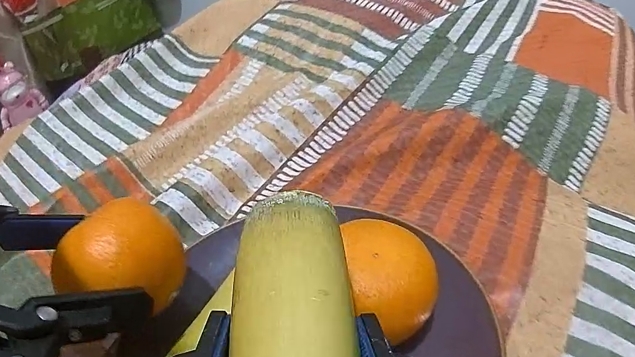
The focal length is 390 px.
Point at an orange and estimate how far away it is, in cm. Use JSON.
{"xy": [392, 269], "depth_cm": 16.1}
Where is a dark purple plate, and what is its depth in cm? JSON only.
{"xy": [458, 347], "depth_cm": 16.4}
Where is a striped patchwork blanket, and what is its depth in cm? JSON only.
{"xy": [500, 114], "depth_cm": 26.9}
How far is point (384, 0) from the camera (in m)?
0.402
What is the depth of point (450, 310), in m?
0.177
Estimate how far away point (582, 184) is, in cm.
25.9
